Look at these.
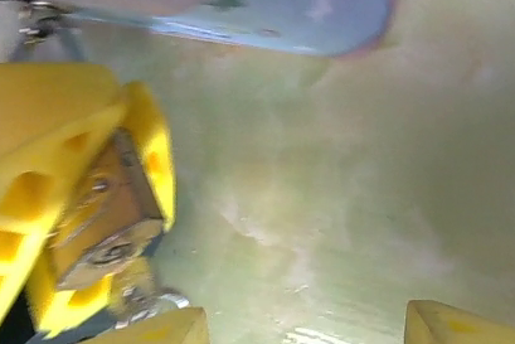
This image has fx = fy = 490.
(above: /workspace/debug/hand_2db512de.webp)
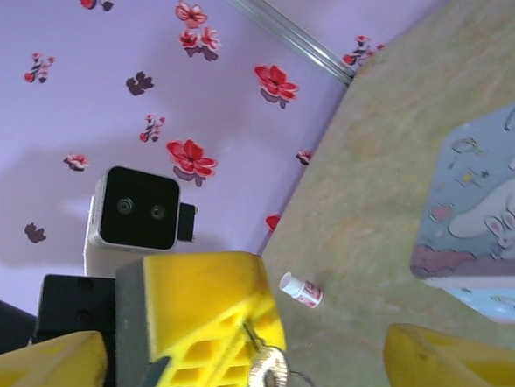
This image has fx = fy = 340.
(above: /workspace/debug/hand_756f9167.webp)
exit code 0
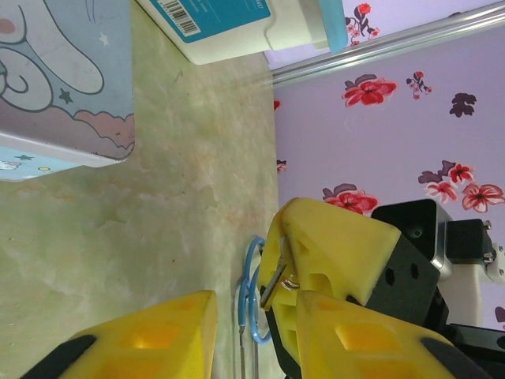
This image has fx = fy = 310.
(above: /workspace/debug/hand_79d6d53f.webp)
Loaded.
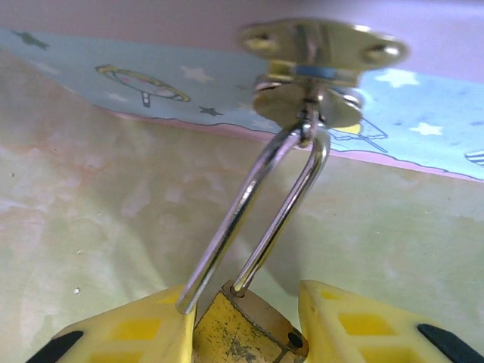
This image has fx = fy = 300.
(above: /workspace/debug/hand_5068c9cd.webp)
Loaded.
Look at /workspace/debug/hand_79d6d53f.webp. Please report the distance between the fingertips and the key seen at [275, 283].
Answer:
21 mm
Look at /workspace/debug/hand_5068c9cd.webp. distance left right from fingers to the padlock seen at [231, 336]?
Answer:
left by 5 mm
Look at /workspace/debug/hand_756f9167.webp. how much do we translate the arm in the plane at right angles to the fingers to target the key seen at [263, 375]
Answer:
right by 5 mm; down by 7 mm
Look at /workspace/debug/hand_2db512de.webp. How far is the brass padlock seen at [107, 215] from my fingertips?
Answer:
47 mm
